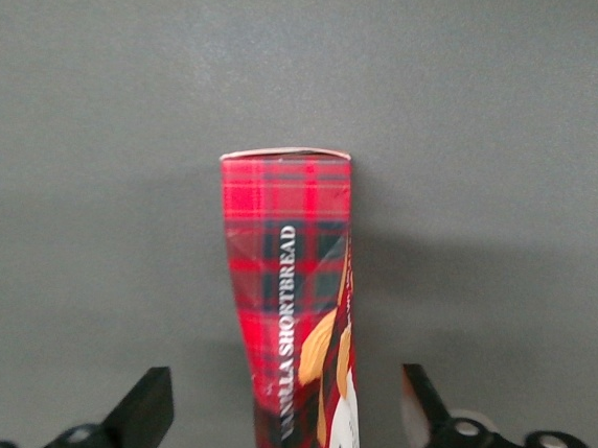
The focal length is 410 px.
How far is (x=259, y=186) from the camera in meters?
0.12

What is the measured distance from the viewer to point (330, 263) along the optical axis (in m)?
0.13

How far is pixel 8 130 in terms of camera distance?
233mm

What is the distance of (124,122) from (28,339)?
0.15 m

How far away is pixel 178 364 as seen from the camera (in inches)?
9.74

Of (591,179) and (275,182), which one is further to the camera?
(591,179)

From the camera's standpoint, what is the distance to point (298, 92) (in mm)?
219

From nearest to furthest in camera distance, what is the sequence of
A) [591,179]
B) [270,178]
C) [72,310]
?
[270,178], [591,179], [72,310]

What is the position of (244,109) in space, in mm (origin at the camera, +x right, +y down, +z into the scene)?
(-29, -62, 223)

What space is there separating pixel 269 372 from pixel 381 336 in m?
0.12

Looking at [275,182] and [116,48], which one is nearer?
[275,182]

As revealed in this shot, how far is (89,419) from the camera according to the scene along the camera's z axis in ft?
0.84

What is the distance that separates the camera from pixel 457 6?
0.21 m

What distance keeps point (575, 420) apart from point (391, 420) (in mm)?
111

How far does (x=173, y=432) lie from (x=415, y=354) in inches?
6.32

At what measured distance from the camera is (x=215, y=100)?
0.732 feet

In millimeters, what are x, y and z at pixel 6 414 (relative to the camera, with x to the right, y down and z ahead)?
(-186, 122, 260)

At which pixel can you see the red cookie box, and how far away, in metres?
(290, 328), 0.129 metres
